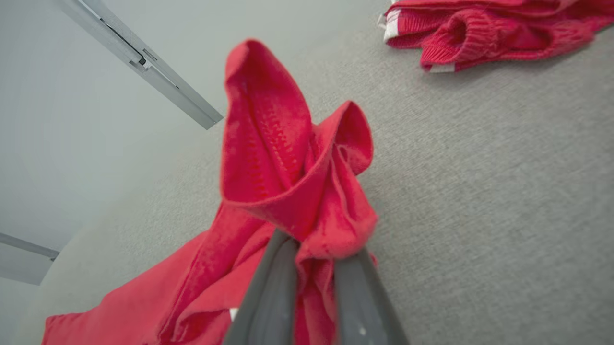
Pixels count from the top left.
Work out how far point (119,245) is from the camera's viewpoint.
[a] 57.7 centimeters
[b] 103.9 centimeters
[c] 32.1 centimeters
[c]

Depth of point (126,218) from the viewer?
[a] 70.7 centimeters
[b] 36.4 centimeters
[b]

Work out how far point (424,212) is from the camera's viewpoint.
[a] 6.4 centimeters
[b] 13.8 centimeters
[b]

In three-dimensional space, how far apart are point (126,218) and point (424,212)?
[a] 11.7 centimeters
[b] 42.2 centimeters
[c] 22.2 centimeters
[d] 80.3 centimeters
[b]

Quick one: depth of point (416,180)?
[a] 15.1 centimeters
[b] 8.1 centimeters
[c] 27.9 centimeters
[a]

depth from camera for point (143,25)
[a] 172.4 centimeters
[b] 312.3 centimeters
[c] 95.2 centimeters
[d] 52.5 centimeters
[d]

